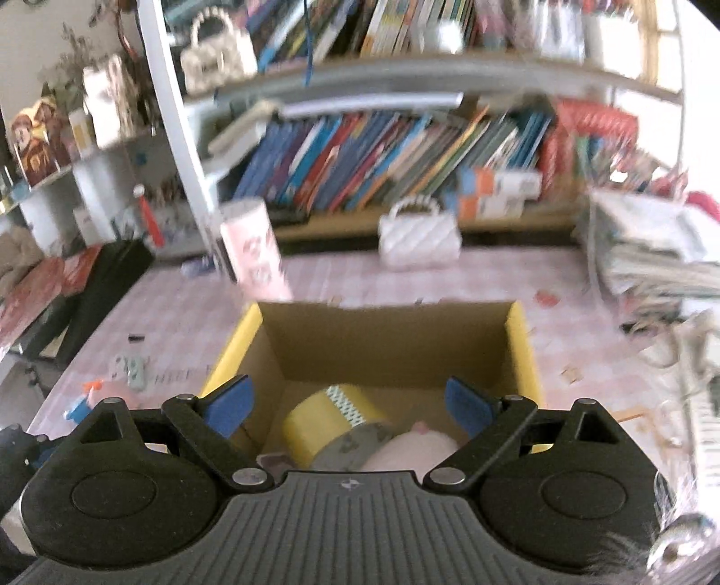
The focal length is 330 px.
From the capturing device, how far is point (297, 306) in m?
0.300

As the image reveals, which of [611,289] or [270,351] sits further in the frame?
[611,289]

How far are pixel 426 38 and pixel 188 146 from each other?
430mm

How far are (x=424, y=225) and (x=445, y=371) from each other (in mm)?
269

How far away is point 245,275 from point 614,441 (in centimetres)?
40.1

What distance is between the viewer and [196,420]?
73mm

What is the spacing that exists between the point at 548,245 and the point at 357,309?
442mm

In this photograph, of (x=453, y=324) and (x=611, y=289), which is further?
(x=611, y=289)

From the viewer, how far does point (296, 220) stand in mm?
617

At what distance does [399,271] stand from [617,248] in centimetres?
33.3

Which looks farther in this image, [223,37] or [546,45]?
[223,37]

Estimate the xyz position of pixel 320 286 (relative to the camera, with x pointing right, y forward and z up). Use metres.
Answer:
(-0.044, 0.524, 0.020)

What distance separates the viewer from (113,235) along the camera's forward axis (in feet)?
2.507

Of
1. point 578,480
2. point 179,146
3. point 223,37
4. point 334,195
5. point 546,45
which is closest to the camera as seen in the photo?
point 578,480

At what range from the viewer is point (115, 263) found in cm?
61.9

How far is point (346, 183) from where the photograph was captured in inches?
23.75

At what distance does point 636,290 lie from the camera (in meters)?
0.344

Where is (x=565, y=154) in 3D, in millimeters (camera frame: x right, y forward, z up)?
(426, 514, 285)

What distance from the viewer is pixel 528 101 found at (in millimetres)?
517

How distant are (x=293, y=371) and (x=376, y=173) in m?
0.397

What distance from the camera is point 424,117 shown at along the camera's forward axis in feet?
1.659

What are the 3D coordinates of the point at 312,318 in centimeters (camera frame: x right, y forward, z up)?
(-3.2, 30.5, -1.7)

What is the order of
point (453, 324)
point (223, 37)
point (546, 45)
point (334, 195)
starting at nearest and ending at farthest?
point (453, 324) → point (546, 45) → point (223, 37) → point (334, 195)
